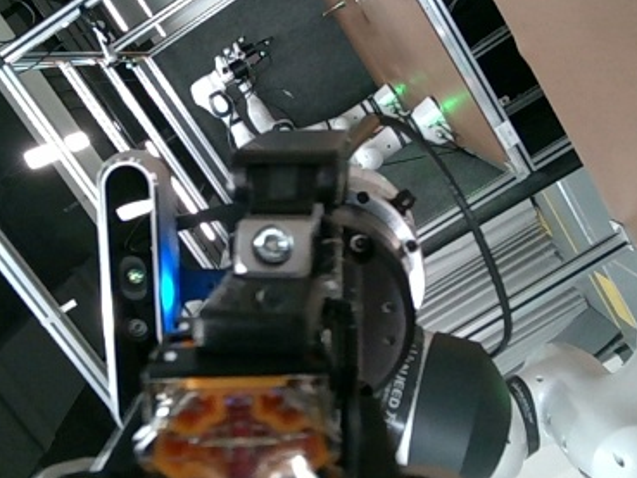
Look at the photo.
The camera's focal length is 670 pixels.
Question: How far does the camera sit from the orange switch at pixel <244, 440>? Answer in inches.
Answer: Around 4.7 inches.

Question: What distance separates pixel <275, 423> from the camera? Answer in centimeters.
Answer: Around 12.0 centimeters.

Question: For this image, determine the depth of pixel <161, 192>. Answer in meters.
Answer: Around 0.242 meters.

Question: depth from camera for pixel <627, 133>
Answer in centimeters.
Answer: Around 113.7 centimeters.

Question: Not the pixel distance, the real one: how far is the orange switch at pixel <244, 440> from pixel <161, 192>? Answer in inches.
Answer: Around 5.5 inches.

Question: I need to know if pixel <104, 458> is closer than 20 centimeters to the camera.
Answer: Yes.

